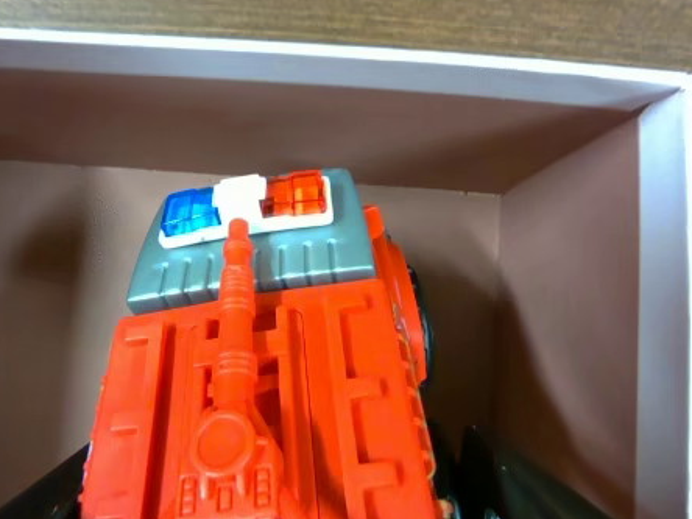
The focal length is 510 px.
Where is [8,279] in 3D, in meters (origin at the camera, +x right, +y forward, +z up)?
(-0.118, 0.168, -0.007)

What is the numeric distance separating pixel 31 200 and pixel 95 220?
0.079 feet

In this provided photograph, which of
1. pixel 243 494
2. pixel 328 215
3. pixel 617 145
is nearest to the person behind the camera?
pixel 243 494

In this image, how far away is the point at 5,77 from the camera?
3.99 inches

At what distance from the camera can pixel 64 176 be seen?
17.2 cm

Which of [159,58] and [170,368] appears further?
[159,58]

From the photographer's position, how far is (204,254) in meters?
0.083

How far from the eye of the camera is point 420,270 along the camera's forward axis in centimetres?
17.5

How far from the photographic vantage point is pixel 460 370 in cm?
17.3

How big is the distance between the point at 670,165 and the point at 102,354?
0.167 metres

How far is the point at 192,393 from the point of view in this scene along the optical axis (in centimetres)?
6.6

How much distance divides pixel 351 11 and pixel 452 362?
0.425ft

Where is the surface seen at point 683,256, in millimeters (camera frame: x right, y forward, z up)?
(59, 92, 1)

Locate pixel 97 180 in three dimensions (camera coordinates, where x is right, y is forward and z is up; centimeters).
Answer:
(-8.8, 17.2, 2.8)

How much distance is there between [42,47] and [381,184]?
111 millimetres

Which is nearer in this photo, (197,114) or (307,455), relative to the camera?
(307,455)

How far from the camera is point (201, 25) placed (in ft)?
0.592

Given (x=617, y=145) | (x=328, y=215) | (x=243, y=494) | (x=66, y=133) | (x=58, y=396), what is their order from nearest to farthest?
(x=243, y=494), (x=328, y=215), (x=617, y=145), (x=66, y=133), (x=58, y=396)

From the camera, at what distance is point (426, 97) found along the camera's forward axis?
10.3 centimetres

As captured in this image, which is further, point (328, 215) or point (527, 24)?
point (527, 24)

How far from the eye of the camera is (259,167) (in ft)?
0.532

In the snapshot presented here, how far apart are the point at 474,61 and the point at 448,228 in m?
0.092

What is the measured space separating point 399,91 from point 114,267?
0.120 m
